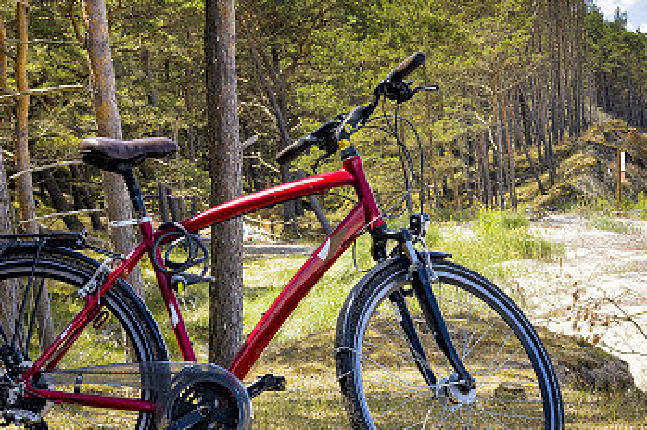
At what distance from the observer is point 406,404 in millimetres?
3851

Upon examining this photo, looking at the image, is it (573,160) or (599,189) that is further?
(573,160)

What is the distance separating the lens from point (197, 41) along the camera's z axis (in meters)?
31.5

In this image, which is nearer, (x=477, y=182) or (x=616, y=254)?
(x=616, y=254)

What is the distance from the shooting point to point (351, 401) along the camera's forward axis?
3.35 metres

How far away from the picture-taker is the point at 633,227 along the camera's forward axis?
51.5ft

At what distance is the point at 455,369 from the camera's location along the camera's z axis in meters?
3.57

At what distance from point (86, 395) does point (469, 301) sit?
167cm

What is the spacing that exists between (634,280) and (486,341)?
709cm

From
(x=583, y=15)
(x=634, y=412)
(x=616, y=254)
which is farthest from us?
(x=583, y=15)

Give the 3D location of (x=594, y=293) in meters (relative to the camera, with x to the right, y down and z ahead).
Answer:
(3.25, 0.95, 9.59)

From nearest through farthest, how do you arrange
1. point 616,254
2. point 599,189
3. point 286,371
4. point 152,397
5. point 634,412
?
1. point 152,397
2. point 634,412
3. point 286,371
4. point 616,254
5. point 599,189

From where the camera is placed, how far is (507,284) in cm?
1052

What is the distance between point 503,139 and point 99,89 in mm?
31594

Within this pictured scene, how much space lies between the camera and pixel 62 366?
372cm

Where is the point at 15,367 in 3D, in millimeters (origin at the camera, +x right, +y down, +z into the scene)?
(-1252, 635, 3703)

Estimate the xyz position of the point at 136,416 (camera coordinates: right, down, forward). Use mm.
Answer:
(-754, 832, 3607)

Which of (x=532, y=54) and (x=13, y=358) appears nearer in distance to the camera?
(x=13, y=358)

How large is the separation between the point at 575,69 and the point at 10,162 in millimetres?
40740

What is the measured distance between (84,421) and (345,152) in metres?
1.59

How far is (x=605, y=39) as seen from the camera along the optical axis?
245ft

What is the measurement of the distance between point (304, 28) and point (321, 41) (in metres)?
4.25

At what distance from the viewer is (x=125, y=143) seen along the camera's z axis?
11.9 ft
